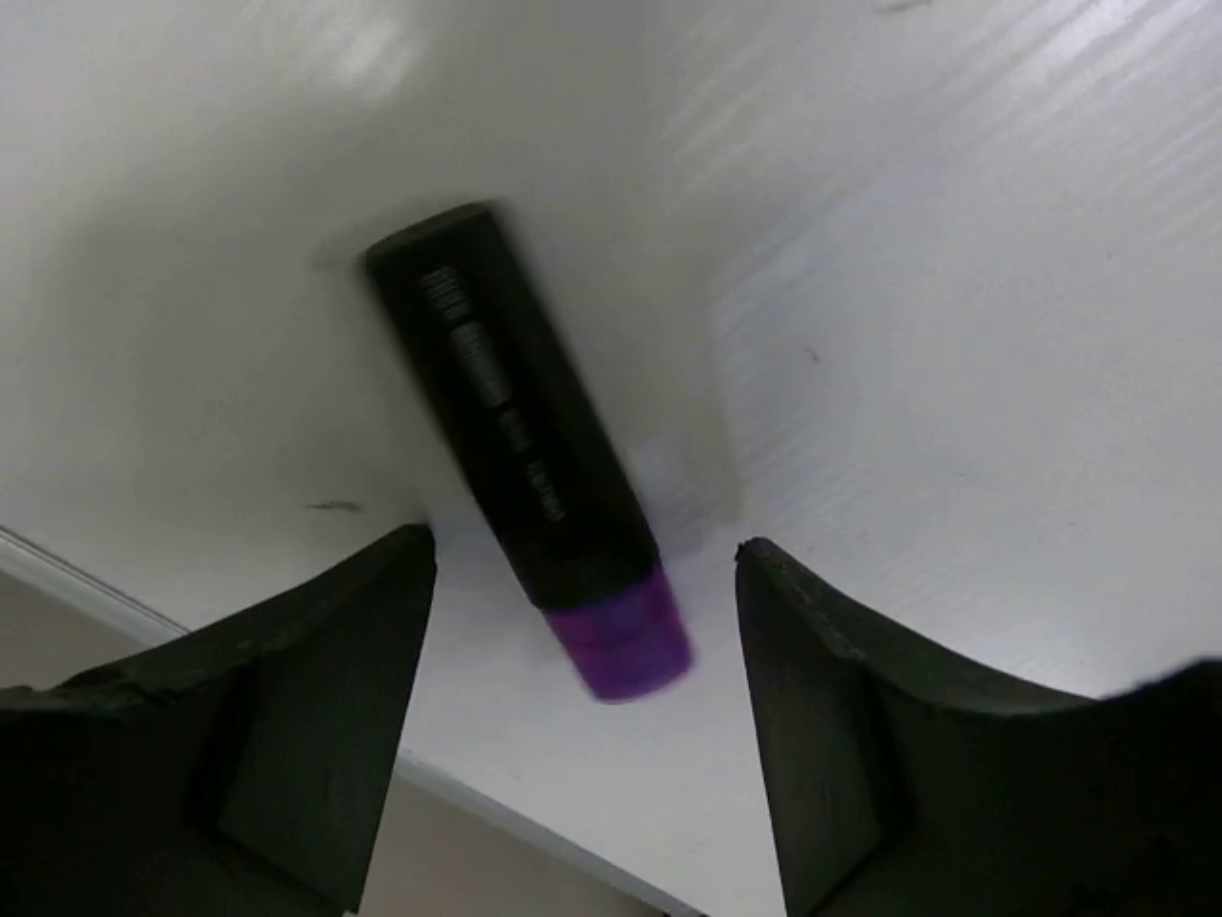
Q1. Set the gripper width for the purple-tipped marker @ <531, 449>: how wide is it?
A1. 0.024 m

Q2. Estimate the physical length of the purple-tipped marker @ <531, 449> from the picture.
A2. 0.091 m

Q3. Please report the distance between the lens and the purple-tipped marker @ <531, 449>.
A3. 0.121 m

